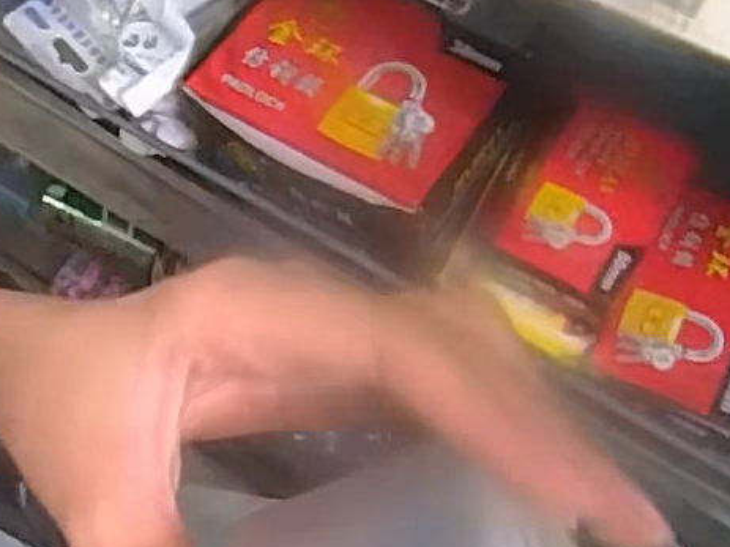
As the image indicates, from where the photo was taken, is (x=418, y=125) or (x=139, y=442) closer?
(x=139, y=442)

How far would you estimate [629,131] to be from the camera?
361mm

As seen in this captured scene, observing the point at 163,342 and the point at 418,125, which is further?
the point at 418,125

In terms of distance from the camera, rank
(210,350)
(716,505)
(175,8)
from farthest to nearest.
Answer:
(175,8) > (716,505) > (210,350)

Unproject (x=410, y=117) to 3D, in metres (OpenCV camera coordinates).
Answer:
(0.018, -0.060, 0.349)

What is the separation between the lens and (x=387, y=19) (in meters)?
0.38

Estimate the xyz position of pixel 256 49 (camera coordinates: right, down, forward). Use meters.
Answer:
(-0.044, -0.091, 0.367)

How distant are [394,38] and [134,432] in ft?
0.79

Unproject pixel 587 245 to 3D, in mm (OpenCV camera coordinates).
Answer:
(83, -10, 337)

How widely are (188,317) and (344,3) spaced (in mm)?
249

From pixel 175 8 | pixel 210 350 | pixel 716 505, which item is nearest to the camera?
pixel 210 350

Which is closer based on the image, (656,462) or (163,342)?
(163,342)

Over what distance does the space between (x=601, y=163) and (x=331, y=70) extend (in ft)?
0.37

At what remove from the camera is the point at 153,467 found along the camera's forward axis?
0.18 metres

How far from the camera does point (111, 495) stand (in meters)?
0.18

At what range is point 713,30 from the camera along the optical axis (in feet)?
0.53

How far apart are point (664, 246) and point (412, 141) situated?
11.2 centimetres

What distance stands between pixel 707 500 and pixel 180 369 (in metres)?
0.24

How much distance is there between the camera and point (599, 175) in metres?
0.35

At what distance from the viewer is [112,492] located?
0.18 meters

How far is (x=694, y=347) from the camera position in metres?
0.34

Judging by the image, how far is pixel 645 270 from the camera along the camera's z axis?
0.36 m

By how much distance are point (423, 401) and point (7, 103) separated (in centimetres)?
38.6
